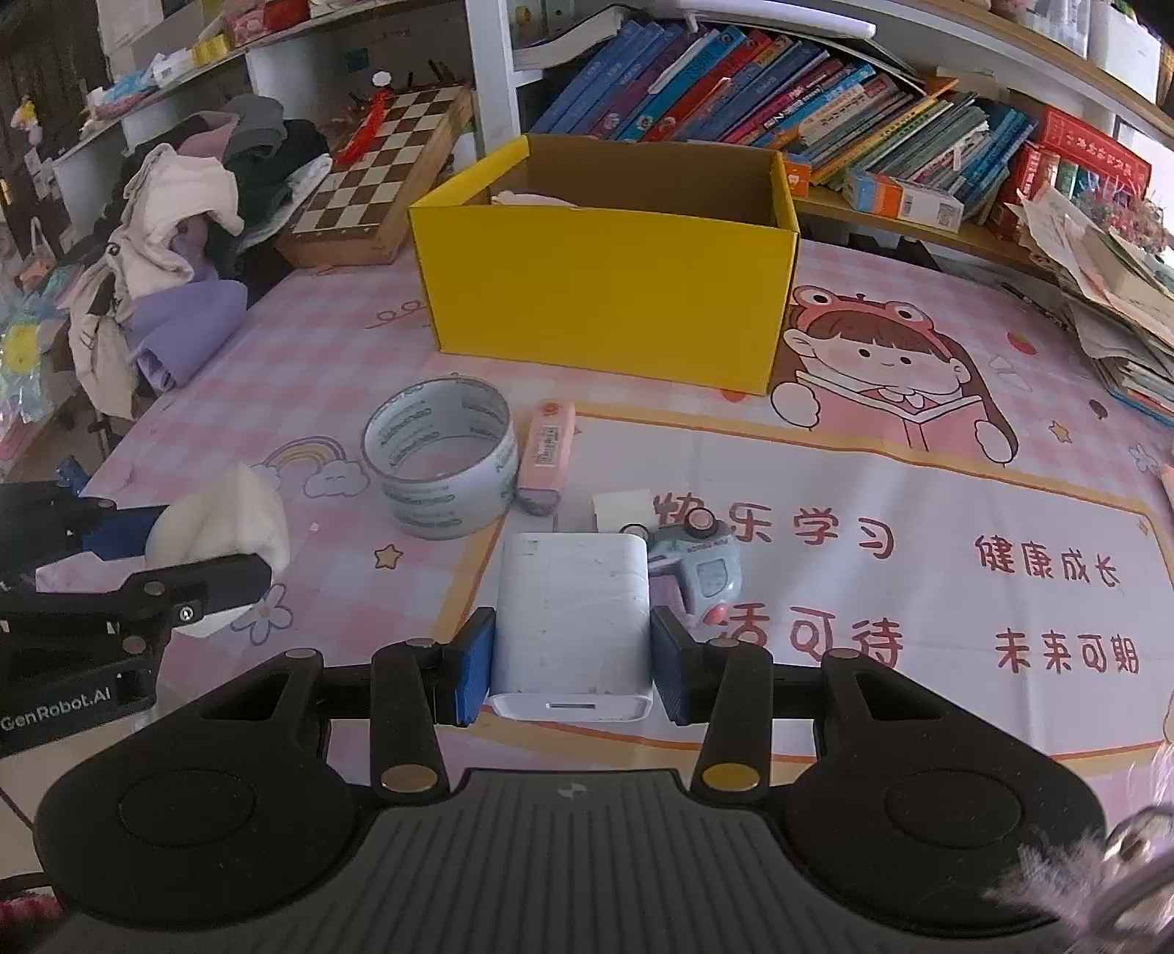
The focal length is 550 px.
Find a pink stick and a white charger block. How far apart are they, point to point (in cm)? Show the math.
Pink stick: pixel (547, 456), depth ≈ 29.6 cm
White charger block: pixel (573, 610), depth ≈ 13.0 cm
Difference across the image ≈ 4.8 cm
Depth difference = 29.6 - 13.0 = 16.6 cm
Straight-line distance = √(difference across the image² + depth difference²) = √(4.8² + 16.6²) = 17.3 cm
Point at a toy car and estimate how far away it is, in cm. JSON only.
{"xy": [698, 566], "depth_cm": 22.0}
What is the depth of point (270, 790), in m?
0.049
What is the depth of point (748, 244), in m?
0.267
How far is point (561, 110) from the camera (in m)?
0.566
